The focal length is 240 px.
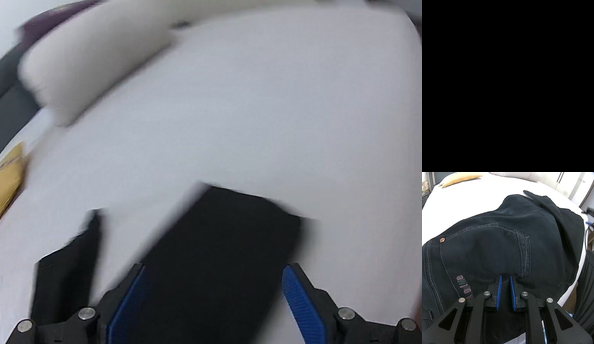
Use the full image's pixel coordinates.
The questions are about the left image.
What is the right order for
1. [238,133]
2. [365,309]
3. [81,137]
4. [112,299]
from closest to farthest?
[112,299]
[365,309]
[238,133]
[81,137]

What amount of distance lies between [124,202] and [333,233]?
0.986 ft

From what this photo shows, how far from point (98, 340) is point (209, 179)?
0.262 meters

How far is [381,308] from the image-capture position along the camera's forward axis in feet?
0.446

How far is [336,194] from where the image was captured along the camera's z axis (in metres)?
0.231

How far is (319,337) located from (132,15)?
1172 millimetres

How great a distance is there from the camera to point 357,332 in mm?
58

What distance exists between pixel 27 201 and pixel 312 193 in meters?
0.829

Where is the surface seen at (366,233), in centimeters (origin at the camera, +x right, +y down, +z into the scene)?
(14.9, 5.4, 18.9)

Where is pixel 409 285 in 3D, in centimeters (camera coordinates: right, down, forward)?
(17.3, 9.1, 13.5)

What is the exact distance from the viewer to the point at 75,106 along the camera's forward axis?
83.6 centimetres

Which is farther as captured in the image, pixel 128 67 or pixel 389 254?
pixel 128 67

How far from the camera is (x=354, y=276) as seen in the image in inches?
6.55

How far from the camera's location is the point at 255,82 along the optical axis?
45.8 cm

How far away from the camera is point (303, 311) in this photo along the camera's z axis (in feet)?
0.267

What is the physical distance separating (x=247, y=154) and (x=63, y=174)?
53.4 cm

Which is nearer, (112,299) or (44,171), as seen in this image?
(112,299)

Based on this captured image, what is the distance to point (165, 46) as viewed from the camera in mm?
1012

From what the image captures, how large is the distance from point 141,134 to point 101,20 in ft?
2.364

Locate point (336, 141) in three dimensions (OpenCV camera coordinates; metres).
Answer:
(0.162, -0.044, 0.280)

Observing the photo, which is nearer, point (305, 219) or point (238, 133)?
point (305, 219)

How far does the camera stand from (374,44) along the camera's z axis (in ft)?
1.406

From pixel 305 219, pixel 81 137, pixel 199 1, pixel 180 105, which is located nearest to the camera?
pixel 305 219
